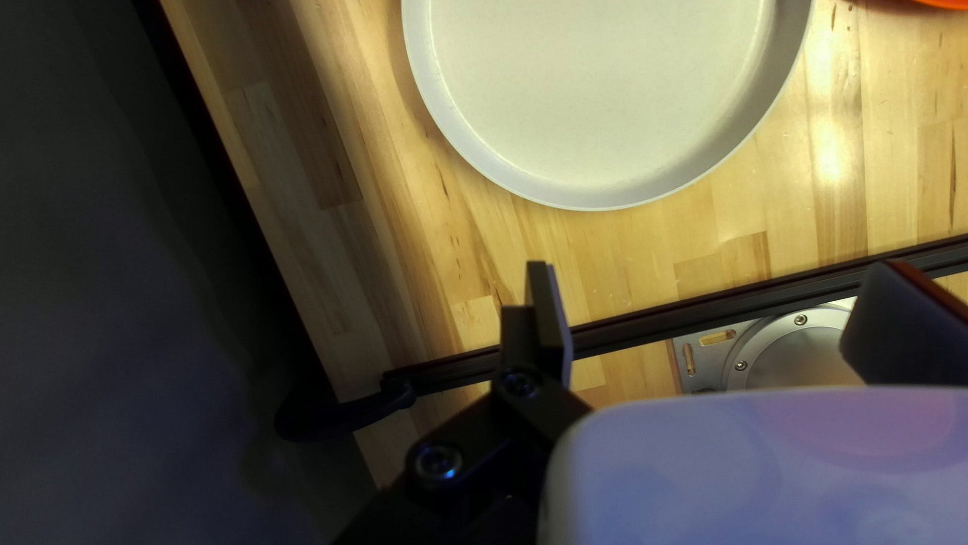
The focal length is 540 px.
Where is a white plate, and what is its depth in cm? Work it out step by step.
Location: (596, 97)
Opposite edges: (426, 105), (771, 105)
Size in pixels = 771 − 426 = 345 px
True size ≈ 22.5 cm
Distance = focal length × true size ÷ size in pixels = 540 × 22.5 ÷ 345 = 35.2 cm
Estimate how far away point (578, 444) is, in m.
0.07
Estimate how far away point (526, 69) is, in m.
0.36
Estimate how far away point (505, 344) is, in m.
0.12
